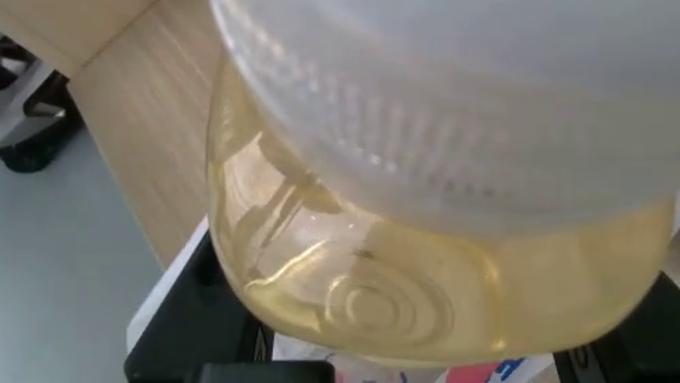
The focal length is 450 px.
As far as I can tell, the spot at pixel [205, 88] is 43.2 cm from the camera.
Of the spot at pixel [163, 117] and the spot at pixel [140, 49], the more distant from the viewpoint is the spot at pixel [140, 49].
The distance from the camera to the spot at pixel [99, 65] is 51.5 cm.
Measured from the camera, the closer of the spot at pixel [196, 163] and the spot at pixel [79, 6] is the spot at pixel [196, 163].
The z-distance from the camera to the spot at pixel [182, 212] is 37.3 cm.
